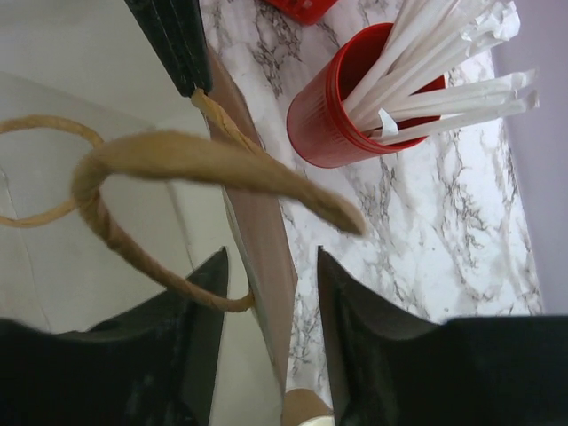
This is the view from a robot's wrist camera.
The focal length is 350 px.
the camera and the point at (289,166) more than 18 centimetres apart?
yes
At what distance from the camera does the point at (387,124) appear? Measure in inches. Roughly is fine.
Estimated at 9 inches.
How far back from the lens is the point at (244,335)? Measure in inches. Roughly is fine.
I'd say 16 inches.
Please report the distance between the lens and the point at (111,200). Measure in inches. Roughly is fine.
15 inches, roughly.
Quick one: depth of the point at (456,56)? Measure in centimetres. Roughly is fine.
25 centimetres.
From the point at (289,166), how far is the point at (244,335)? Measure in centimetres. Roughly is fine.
roughly 21 centimetres
